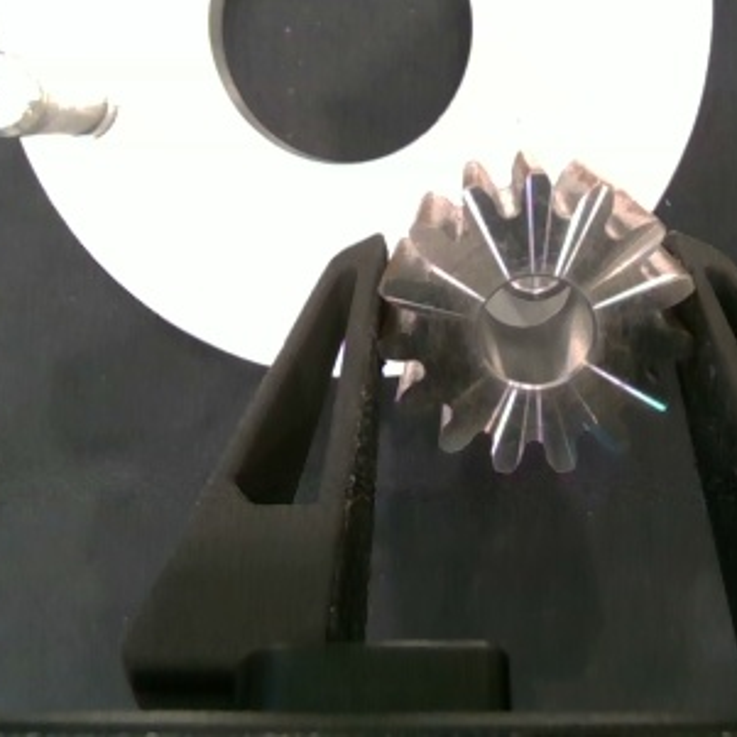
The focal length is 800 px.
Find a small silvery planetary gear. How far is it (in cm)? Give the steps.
Position in the image: (532, 285)
Endpoints: (488, 437), (589, 172)
Apparent size = √((589 - 488)² + (437 - 172)²) = 284 px
Actual size ≈ 3.8 cm
Depth = focal length × actual size / apparent size = 800 × 3.8 / 284 = 10.7 cm
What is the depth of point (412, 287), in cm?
10.5
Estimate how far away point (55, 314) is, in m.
0.177
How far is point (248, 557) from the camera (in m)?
0.070
